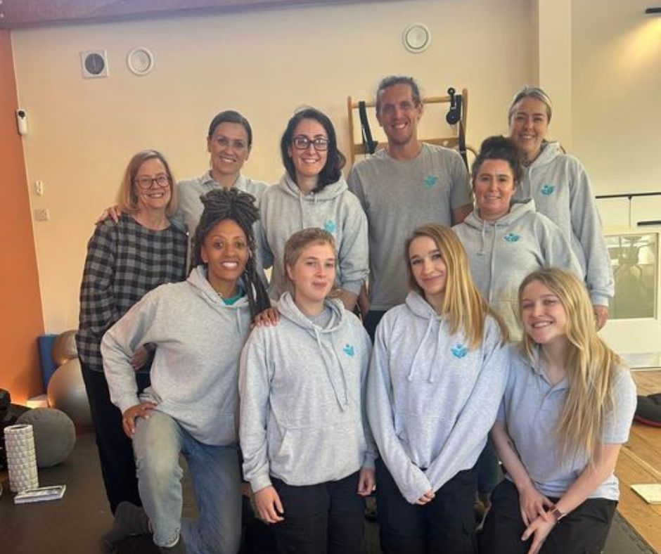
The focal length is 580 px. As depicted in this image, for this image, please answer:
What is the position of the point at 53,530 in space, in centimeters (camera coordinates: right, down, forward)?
(-119, 109, 249)

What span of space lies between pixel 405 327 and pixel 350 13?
3407 mm

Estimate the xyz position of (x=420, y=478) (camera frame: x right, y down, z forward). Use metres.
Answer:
(0.26, 0.58, 1.67)

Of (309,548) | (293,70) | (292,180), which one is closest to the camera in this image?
(309,548)

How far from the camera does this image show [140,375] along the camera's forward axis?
2.11 m

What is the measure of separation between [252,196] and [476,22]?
10.5 feet

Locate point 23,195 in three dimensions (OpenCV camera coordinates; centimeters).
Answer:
(-246, -66, 465)

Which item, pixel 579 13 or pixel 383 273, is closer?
pixel 383 273

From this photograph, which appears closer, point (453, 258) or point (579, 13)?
point (453, 258)

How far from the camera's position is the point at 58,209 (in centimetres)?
475

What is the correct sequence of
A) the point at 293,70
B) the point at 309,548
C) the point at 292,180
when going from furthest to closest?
the point at 293,70, the point at 292,180, the point at 309,548

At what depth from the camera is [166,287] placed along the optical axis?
192cm

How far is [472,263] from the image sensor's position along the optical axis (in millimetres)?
2025

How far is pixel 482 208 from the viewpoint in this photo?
2041mm

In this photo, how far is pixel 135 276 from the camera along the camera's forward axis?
2092 mm

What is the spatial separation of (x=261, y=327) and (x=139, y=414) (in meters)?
0.50

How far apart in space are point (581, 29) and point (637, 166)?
1181 millimetres

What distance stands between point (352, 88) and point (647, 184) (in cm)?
251

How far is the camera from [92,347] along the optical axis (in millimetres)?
2119

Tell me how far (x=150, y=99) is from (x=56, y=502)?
3098 millimetres

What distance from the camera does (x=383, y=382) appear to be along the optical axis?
1.78 m

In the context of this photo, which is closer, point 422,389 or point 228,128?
point 422,389

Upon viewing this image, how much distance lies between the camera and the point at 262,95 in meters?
4.56
